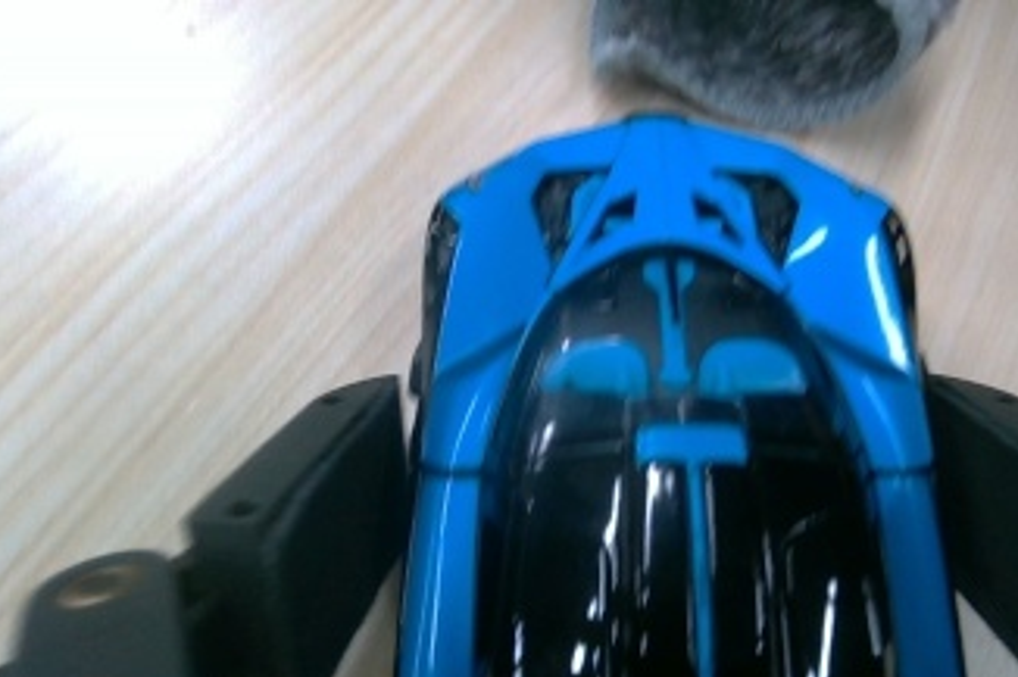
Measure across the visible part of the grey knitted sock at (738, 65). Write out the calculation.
Real size ≈ 5.9 cm
Opposite edges: (594, 65), (910, 65)
Size in pixels = 910 - 594 = 316 px
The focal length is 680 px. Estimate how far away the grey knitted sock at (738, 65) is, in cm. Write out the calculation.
Depth = focal length × real size / size in pixels = 680 × 5.9 / 316 = 12.7 cm
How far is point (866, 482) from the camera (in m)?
0.070
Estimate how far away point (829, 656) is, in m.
0.062
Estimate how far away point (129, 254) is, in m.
0.120
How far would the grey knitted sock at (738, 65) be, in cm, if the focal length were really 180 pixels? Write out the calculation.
Depth = focal length × real size / size in pixels = 180 × 5.9 / 316 = 3.4 cm
